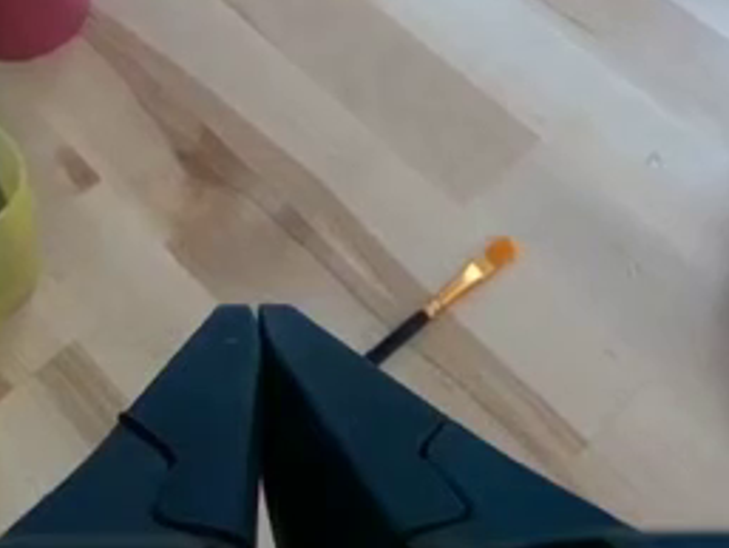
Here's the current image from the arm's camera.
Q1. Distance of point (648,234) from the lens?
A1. 34.0 cm

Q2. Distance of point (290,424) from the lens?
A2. 9.1 cm

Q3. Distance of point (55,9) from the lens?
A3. 32.9 cm

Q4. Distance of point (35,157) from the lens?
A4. 32.9 cm

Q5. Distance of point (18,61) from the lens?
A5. 34.4 cm

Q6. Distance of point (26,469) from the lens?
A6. 28.3 cm

